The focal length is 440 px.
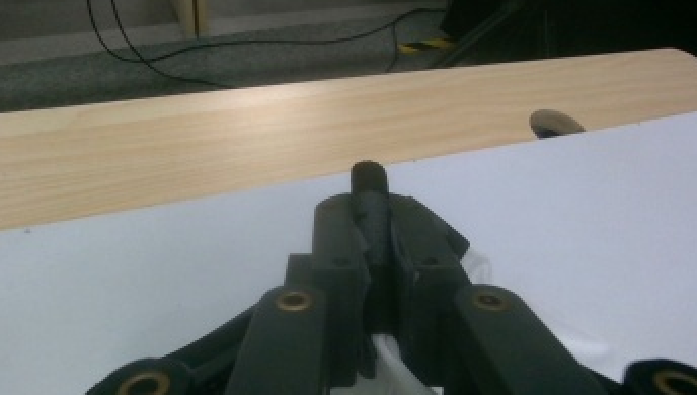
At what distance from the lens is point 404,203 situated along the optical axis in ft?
0.377

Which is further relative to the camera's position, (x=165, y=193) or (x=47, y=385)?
(x=165, y=193)

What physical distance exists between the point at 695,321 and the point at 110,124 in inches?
13.62

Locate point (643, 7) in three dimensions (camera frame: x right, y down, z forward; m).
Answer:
(0.715, -0.463, 1.108)

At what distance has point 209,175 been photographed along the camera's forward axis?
25.3 centimetres

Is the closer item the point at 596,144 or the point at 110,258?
the point at 110,258

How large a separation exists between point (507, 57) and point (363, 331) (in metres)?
1.465

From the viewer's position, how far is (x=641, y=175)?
1.002 feet

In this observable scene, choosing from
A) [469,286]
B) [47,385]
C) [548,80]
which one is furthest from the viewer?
[548,80]

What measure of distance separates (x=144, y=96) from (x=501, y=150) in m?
1.106

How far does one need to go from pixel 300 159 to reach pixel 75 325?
0.504 feet

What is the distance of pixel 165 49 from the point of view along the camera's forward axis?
1.279 metres

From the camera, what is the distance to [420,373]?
0.262ft

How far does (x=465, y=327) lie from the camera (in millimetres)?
67

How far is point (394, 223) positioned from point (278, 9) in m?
1.607

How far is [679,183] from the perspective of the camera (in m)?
0.309

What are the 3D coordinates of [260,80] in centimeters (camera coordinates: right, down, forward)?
(-26.3, -34.9, 129.6)

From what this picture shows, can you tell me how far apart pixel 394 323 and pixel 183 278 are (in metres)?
0.129

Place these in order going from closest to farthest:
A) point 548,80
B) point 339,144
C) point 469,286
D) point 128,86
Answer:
point 469,286
point 339,144
point 548,80
point 128,86

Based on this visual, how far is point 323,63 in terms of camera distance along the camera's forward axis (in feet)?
4.630

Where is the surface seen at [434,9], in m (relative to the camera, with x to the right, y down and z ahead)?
(0.341, -0.750, 1.773)

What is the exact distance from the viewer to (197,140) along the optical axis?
26.6 cm

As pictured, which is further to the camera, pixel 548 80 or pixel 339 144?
pixel 548 80
